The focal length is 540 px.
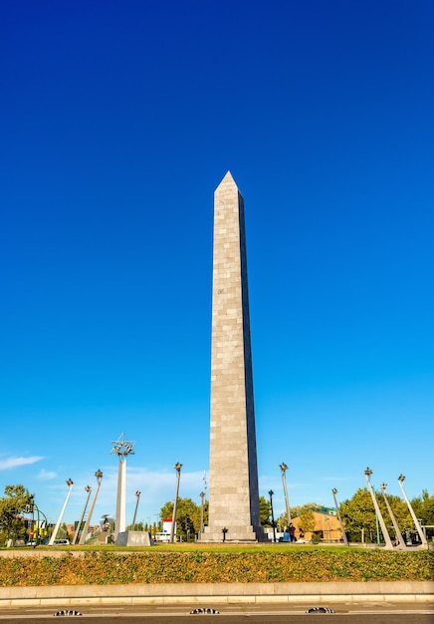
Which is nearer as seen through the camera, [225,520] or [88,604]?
[88,604]

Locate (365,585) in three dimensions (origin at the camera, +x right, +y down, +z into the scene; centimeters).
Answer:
(579, 1064, 2098)

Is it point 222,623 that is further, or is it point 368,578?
point 368,578

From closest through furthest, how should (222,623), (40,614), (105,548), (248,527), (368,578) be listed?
1. (222,623)
2. (40,614)
3. (368,578)
4. (105,548)
5. (248,527)

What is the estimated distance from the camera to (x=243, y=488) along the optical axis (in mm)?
35625

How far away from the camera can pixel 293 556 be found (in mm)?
25422

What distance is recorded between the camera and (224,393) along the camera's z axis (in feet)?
125

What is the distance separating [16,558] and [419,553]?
1959 centimetres

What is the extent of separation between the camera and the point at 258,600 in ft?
65.5

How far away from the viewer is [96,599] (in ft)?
66.7

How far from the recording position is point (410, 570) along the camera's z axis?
23.4m

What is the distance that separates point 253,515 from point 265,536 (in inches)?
115

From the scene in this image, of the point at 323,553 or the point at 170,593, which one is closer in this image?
the point at 170,593

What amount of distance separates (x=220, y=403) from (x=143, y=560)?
46.5 ft

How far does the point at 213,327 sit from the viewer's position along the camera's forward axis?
131 feet

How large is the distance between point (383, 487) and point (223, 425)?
25.4 metres

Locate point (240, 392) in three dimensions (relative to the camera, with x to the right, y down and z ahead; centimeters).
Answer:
(163, 560, 3766)

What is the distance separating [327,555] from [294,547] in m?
4.31

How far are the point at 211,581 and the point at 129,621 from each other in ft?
25.3

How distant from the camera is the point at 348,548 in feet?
97.3

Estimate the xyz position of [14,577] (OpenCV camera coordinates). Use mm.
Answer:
(-8915, 11674, 23719)

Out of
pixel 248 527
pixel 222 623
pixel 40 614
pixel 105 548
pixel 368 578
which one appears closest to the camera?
pixel 222 623

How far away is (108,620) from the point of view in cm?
1600
